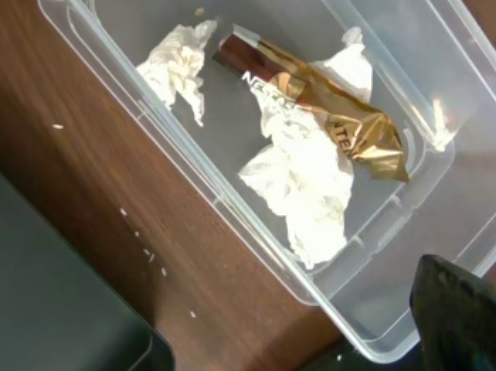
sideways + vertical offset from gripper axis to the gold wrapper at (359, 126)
Right: 0.119 metres, down: 0.076 metres.
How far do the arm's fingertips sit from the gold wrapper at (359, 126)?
0.264 metres.
